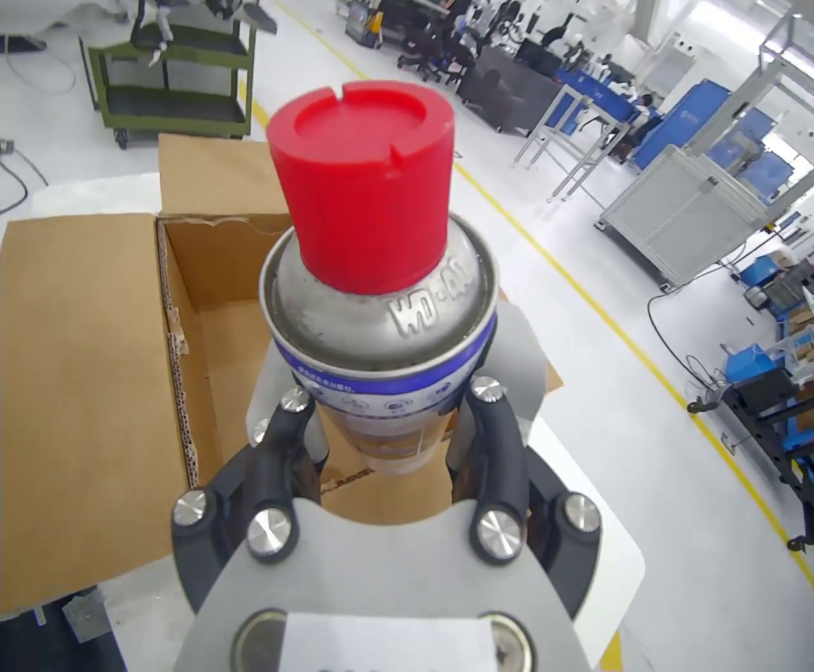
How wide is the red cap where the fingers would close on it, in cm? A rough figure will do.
3 centimeters
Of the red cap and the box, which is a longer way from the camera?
the box
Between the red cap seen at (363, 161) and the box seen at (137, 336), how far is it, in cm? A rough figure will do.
27 centimeters
